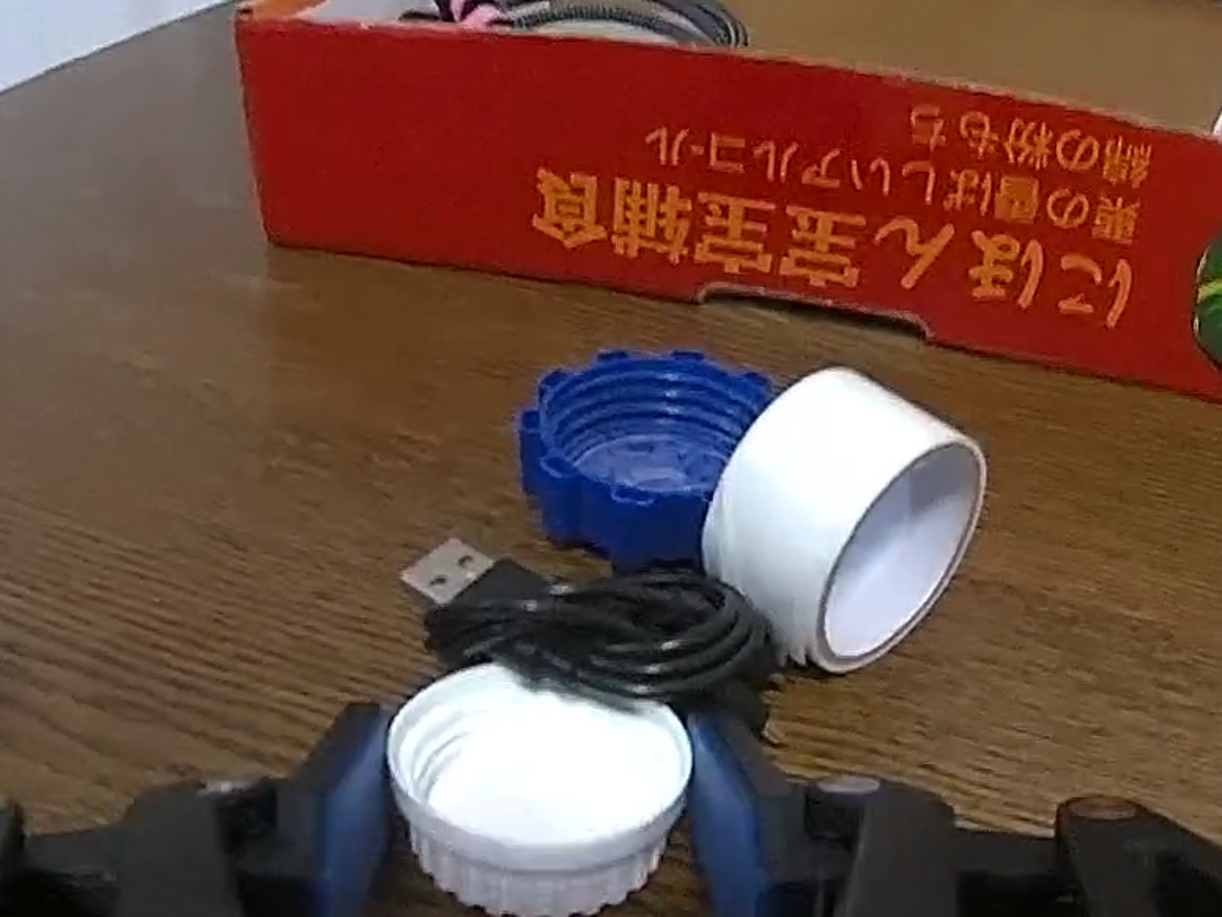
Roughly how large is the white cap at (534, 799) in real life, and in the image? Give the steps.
Actual size ≈ 3.2 cm
Endpoints: (388, 764), (670, 832)
Size in pixels = sqrt((670 - 388)^2 + (832 - 764)^2) = 290 px
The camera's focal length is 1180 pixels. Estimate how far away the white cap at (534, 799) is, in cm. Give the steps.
Depth = focal length * actual size / size in pixels = 1180 * 3.2 / 290 = 13.0 cm
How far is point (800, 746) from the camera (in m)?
0.178
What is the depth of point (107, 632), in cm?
19.9
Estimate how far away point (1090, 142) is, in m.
0.240
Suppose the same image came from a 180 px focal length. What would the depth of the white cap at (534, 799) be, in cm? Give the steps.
Depth = focal length * actual size / size in pixels = 180 * 3.2 / 290 = 2.0 cm
